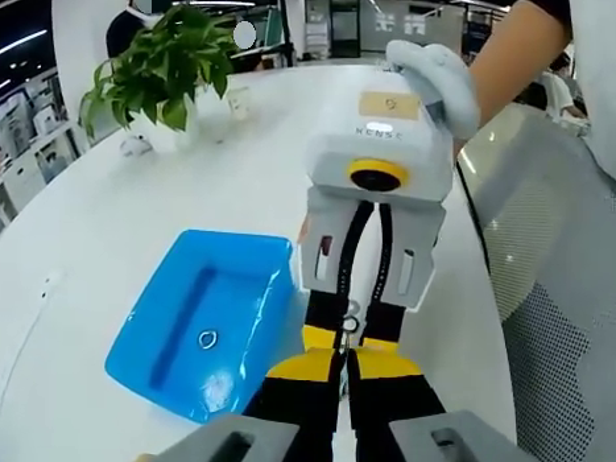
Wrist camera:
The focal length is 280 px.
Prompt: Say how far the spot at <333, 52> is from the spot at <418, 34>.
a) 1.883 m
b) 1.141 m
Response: a)

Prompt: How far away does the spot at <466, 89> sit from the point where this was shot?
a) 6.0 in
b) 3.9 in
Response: b)

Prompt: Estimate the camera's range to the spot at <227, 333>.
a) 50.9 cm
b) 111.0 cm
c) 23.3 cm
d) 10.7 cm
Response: c)

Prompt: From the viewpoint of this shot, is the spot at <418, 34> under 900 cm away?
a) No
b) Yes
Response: b)

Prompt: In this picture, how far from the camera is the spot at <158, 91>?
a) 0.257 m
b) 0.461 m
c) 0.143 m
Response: b)

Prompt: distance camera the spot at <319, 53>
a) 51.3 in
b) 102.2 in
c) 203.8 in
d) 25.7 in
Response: c)

